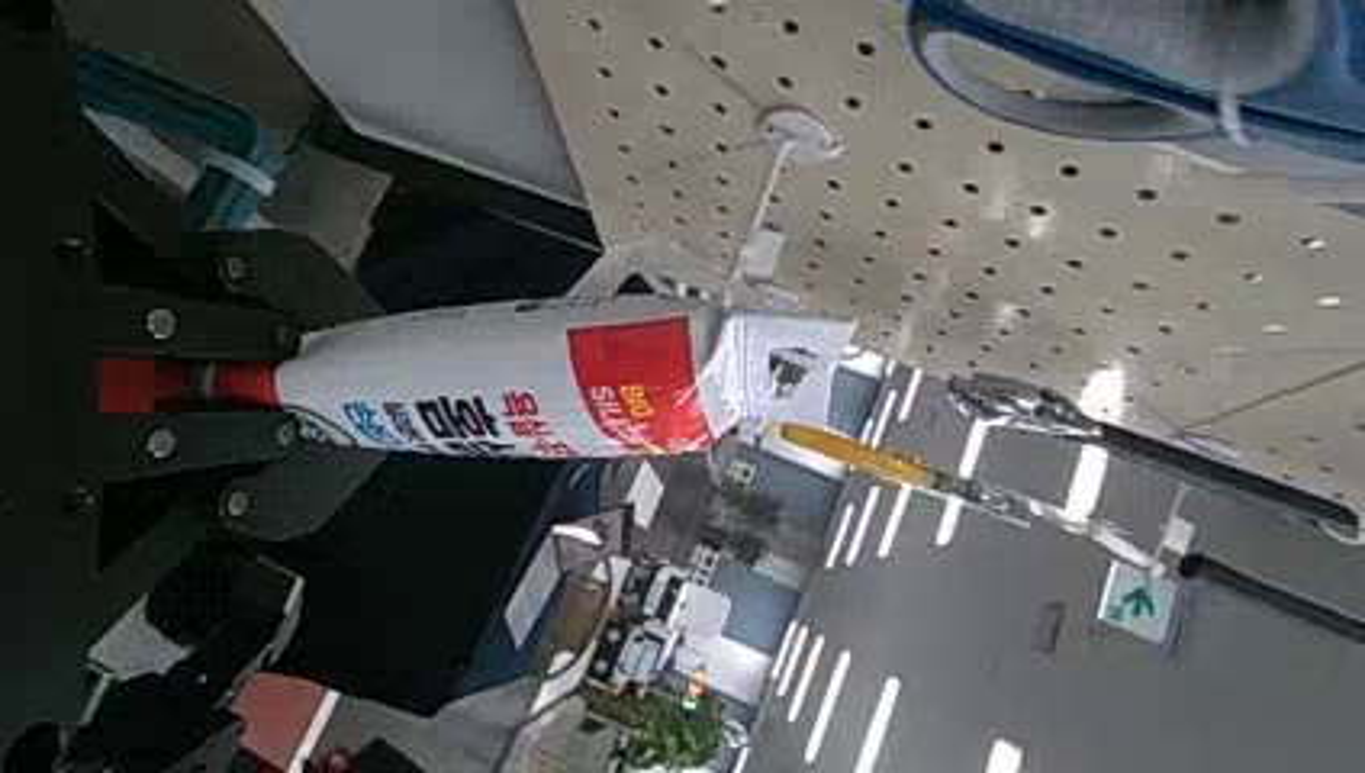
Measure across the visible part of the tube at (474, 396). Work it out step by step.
True size ≈ 2.2 cm
Endpoints: (474, 307), (474, 455)
Apparent size = 455 - 307 = 148 px
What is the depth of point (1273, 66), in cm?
10.4
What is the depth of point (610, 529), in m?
1.776
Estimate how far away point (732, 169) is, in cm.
35.8
